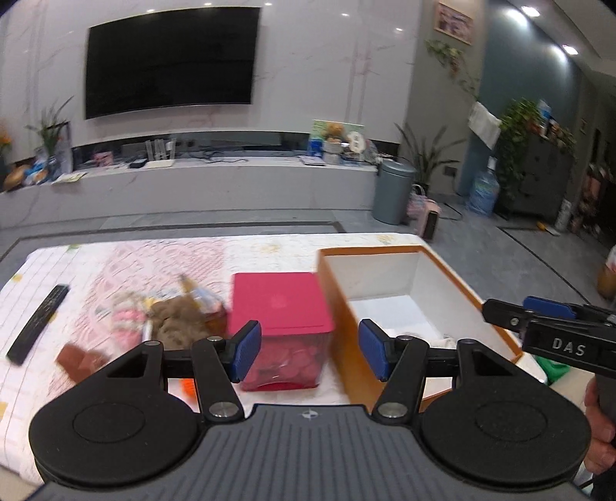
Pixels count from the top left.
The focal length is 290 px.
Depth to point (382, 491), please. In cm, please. 4.0cm, roughly.
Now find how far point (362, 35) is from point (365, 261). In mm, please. Roughly 1899mm in a straight line.
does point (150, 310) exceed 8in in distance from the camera yep
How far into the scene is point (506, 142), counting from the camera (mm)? 2069mm, roughly.
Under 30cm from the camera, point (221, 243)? nope
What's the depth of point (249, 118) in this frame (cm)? I'd estimate 172.0cm.
